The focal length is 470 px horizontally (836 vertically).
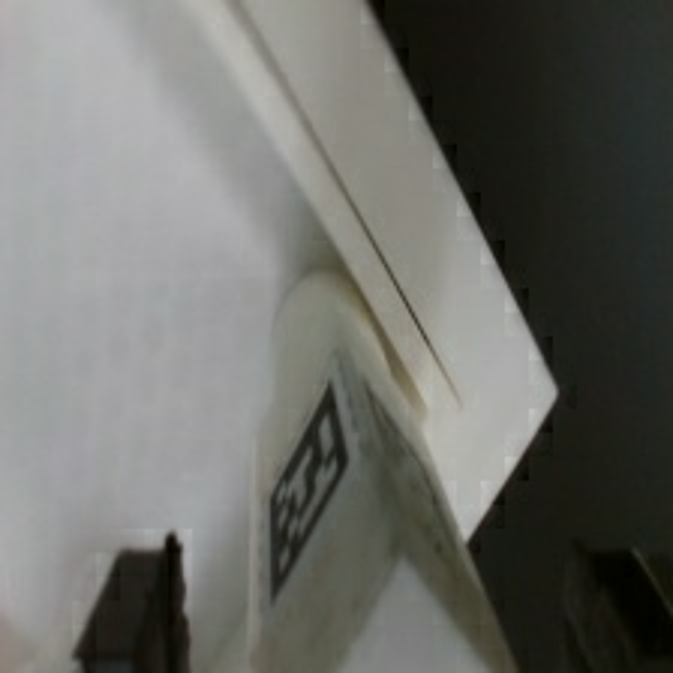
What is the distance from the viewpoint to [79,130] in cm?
13.0

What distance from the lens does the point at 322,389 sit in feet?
0.327

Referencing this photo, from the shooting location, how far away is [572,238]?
0.161 metres

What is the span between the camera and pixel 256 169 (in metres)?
0.139

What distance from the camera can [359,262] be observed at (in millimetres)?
123

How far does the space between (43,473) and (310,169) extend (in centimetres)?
10.0

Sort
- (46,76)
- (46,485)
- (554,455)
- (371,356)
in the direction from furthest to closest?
1. (554,455)
2. (46,485)
3. (46,76)
4. (371,356)

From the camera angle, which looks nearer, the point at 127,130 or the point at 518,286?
the point at 127,130

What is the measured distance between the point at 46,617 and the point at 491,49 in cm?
17.4

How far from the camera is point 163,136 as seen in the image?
0.134 metres

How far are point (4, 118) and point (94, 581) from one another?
8.3 cm

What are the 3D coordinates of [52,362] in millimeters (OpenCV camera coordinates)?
(-85, 5, 140)

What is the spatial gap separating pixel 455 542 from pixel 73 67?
0.386 ft

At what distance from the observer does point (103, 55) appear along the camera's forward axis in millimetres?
127

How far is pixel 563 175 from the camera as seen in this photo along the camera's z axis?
0.156 meters

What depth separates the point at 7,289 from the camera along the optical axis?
0.441 ft

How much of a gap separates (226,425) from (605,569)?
0.359 ft

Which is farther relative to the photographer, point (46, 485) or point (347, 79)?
point (46, 485)

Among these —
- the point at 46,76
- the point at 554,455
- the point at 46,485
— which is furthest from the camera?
the point at 554,455

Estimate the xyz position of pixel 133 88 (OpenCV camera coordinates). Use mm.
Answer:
(-57, -37, 130)

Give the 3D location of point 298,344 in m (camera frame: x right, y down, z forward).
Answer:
(-0.011, 0.002, 0.124)
